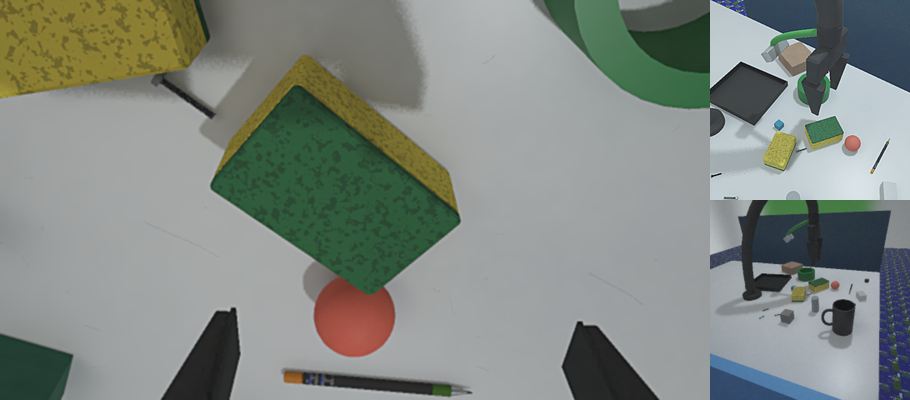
Query: So which is further, the pen near [372, 383] or the spot at pixel [343, 297]?
A) the spot at pixel [343, 297]
B) the pen near [372, 383]
Result: B
Query: Order the block near [31, 370] and the ball near [353, 318] by distance to the camera: which is closest?
A) the ball
B) the block
Result: A
Query: How far is the spot at pixel [564, 39] from where the picture was taken?
A) 16.4 inches
B) 9.2 inches
Result: B
Query: Please determine how far apart the ball near [353, 318] and the bolt near [181, 95] are.
A) 8.5 inches
B) 5.1 inches
Result: B
